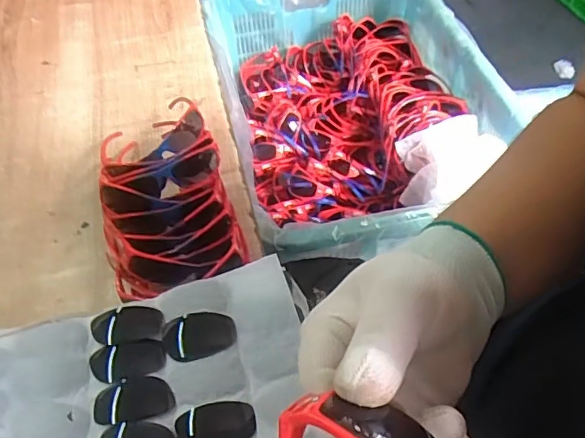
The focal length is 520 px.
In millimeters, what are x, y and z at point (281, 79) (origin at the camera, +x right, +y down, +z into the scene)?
(-23, -299, 1114)

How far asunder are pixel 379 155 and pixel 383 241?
0.35 m

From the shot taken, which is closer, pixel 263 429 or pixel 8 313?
pixel 263 429

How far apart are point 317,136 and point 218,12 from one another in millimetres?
338

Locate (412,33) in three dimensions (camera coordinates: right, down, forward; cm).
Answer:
(25.4, -39.3, 110.1)

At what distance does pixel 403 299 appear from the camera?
227 millimetres

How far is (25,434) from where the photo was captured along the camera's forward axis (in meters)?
0.36

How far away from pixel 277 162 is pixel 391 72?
29.7 cm

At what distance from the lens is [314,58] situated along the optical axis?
3.971 ft

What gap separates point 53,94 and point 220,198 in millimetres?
410

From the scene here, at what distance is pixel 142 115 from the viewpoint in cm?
76.7

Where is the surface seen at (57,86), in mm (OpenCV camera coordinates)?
(-365, -207, 809)

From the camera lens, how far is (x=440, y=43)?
3.232 ft

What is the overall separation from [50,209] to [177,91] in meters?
0.27

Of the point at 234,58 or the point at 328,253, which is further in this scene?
the point at 234,58

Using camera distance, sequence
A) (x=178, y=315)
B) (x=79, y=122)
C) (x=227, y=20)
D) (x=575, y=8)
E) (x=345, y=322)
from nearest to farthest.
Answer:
(x=345, y=322)
(x=178, y=315)
(x=79, y=122)
(x=227, y=20)
(x=575, y=8)

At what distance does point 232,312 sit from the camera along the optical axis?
16.68 inches

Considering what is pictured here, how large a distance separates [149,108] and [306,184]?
0.936ft

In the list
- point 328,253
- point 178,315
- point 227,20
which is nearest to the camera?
point 178,315

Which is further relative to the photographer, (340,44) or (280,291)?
(340,44)

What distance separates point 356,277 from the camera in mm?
262

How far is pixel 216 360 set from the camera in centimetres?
40.4

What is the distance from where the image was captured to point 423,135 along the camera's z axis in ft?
2.66
